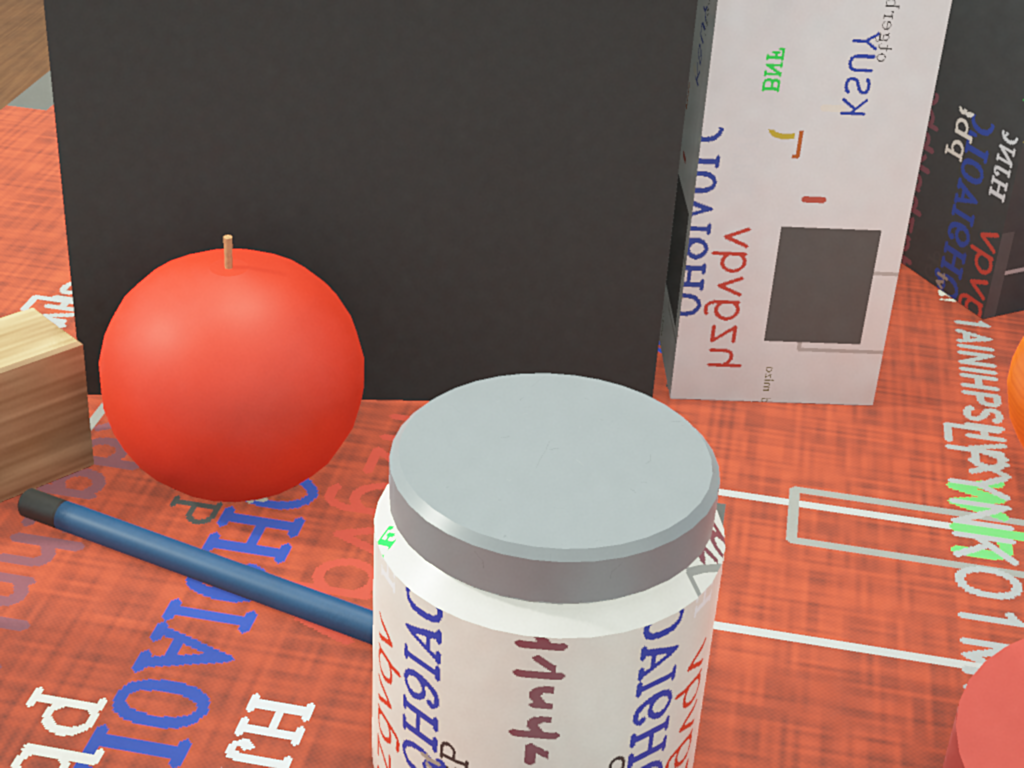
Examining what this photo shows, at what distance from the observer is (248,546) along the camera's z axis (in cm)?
50.2

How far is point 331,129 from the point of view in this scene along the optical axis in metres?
0.53

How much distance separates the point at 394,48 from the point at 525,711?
23.4 cm

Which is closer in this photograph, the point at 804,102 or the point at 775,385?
the point at 804,102

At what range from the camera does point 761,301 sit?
56.8 centimetres

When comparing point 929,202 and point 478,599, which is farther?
point 929,202

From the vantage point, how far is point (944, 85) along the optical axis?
0.65 meters

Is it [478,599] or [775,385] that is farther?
[775,385]

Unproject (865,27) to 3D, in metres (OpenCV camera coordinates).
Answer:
(0.112, -0.112, 0.518)

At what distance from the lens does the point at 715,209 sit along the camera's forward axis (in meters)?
0.55

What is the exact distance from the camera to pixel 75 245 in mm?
541

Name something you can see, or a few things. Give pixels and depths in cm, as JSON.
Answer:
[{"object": "jar", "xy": [544, 580], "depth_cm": 35.0}]

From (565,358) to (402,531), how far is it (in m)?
0.21

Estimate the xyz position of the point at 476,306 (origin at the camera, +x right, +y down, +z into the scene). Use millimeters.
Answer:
(-12, -26, 560)

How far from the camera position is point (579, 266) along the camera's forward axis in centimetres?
55.4

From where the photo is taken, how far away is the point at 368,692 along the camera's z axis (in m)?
0.45

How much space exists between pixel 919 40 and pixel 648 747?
0.26 metres

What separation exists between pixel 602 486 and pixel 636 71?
19.5 centimetres
